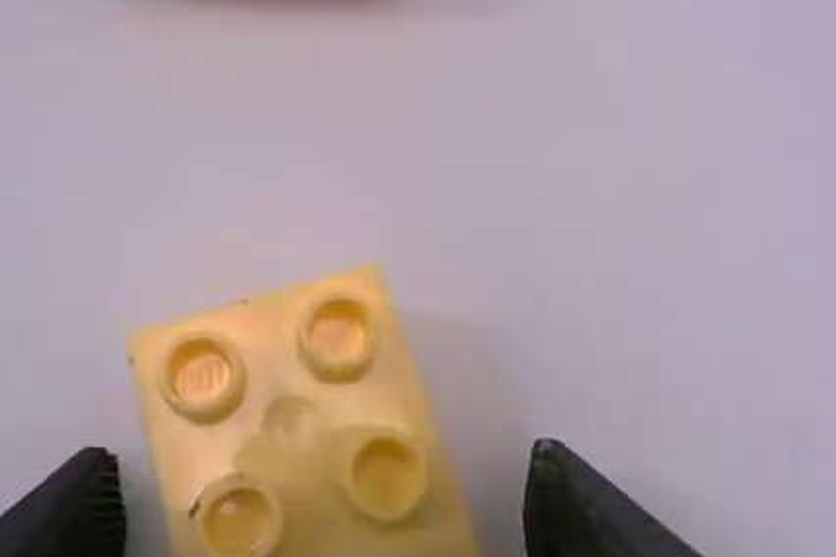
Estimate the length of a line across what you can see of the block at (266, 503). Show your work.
Real size ≈ 3.1 cm
Edges: (169, 527), (447, 461)
Apparent size = √((447 - 169)² + (527 - 461)²) = 286 px
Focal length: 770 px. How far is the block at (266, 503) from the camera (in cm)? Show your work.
Distance = focal length × real size / apparent size = 770 × 3.1 / 286 = 8.3 cm
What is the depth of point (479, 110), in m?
0.12
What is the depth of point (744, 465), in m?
0.10
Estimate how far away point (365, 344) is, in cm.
8.8
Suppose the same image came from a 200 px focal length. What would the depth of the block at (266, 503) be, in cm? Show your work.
Distance = focal length × real size / apparent size = 200 × 3.1 / 286 = 2.2 cm
